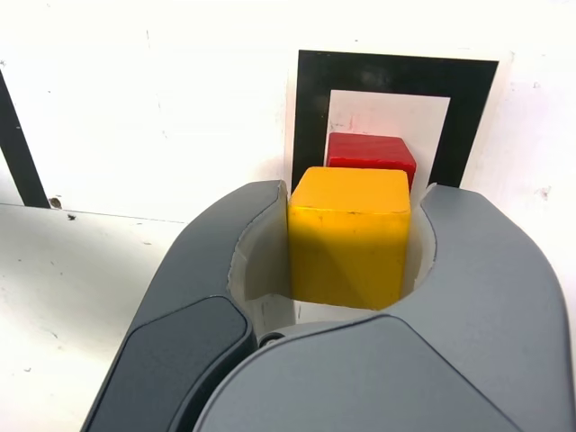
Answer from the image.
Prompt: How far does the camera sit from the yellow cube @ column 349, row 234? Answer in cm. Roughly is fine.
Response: Maybe 11 centimetres.

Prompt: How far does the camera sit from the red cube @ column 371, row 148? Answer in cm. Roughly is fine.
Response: Maybe 17 centimetres.

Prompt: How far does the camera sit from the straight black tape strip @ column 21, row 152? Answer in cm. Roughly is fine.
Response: Maybe 23 centimetres.

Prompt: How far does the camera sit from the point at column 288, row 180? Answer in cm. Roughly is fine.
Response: Maybe 21 centimetres.

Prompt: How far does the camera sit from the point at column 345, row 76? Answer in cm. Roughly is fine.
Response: Maybe 18 centimetres.

